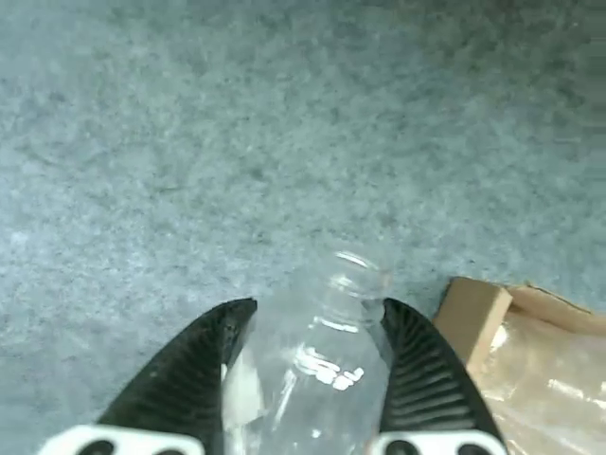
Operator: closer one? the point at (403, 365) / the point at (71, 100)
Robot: It's the point at (403, 365).
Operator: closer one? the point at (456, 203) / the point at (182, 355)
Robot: It's the point at (182, 355).
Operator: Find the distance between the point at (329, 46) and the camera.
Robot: The point at (329, 46) sits about 179mm away.
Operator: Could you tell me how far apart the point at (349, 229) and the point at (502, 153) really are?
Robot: Estimated: 75mm.
